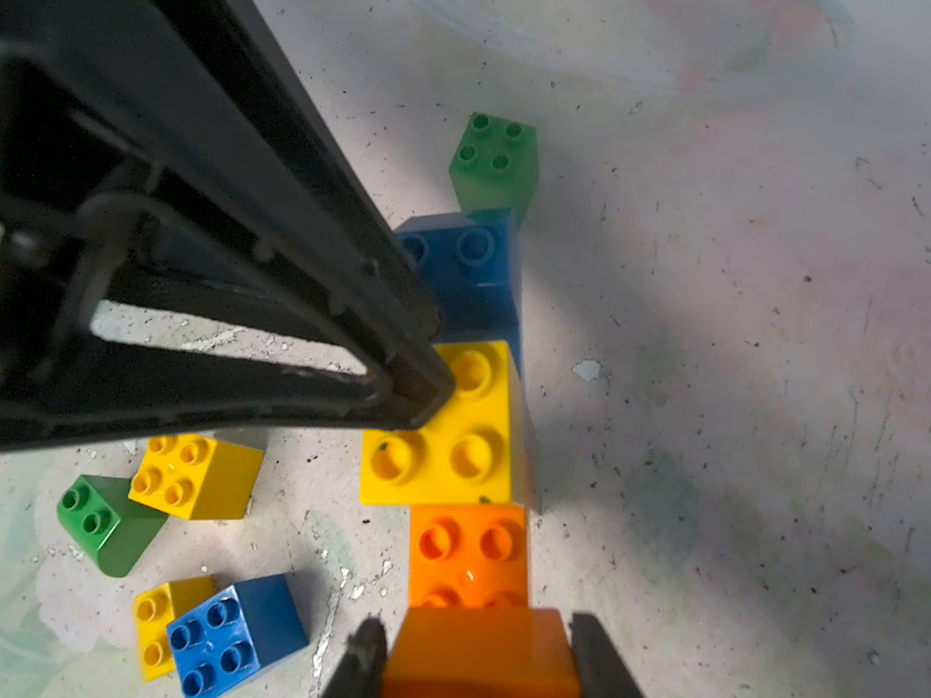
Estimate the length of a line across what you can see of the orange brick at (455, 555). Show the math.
Actual size ≈ 2.4 cm
Edges: (410, 555), (527, 555)
Size in pixels = 527 - 410 = 117 px
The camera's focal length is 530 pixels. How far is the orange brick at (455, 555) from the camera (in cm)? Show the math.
Distance from the camera = focal length × actual size / size in pixels = 530 × 2.4 / 117 = 10.9 cm
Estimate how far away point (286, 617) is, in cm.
22.7
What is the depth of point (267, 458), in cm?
25.9
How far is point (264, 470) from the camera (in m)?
0.258
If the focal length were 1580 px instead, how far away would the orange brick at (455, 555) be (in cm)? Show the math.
Distance from the camera = focal length × actual size / size in pixels = 1580 × 2.4 / 117 = 32.4 cm
